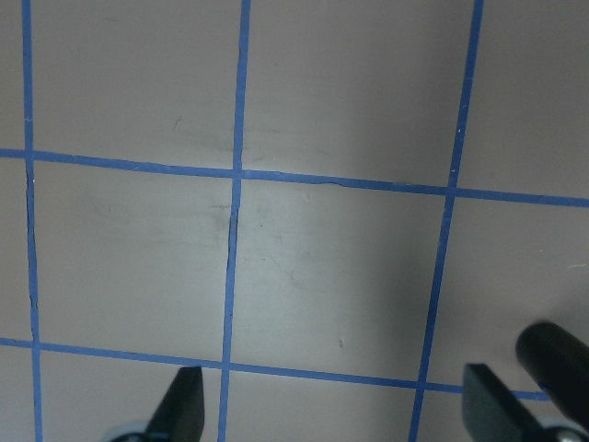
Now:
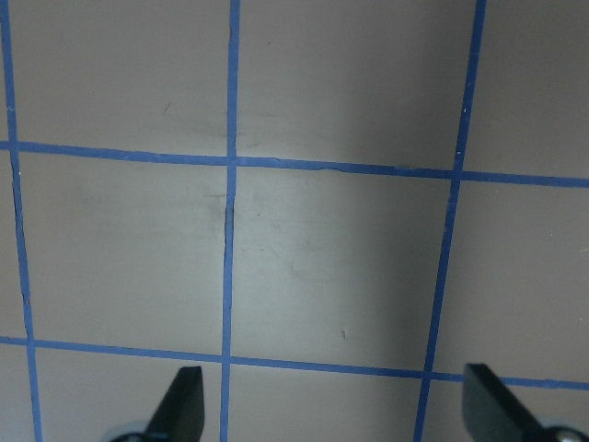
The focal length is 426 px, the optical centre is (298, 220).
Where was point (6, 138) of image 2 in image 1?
[23, 147]
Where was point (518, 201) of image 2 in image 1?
[509, 217]
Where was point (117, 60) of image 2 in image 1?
[131, 76]
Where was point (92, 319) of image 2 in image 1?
[97, 323]
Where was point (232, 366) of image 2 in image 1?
[231, 372]
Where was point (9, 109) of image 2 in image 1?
[27, 119]
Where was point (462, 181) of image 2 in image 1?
[456, 198]
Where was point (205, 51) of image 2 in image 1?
[215, 70]
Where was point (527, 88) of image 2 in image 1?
[518, 112]
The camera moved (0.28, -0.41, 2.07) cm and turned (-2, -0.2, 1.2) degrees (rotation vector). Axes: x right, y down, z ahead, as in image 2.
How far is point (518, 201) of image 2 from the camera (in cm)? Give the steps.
Same point in image 1: (509, 217)
Lens distortion: small
Corrected for the turn = (509, 217) rotated by (2, 0.2, -1.2) degrees = (511, 198)
Shift in x = 511 − 518 = -7 px, too small to triangulate
Depth ≈ 45.5 cm
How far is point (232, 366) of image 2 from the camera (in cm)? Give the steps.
Same point in image 1: (231, 372)
Lens distortion: small
Corrected for the turn = (231, 372) rotated by (2, 0.2, -1.2) degrees = (236, 357)
Shift in y = 357 − 366 = -9 px, too small to triangulate
Depth ≈ 51.3 cm
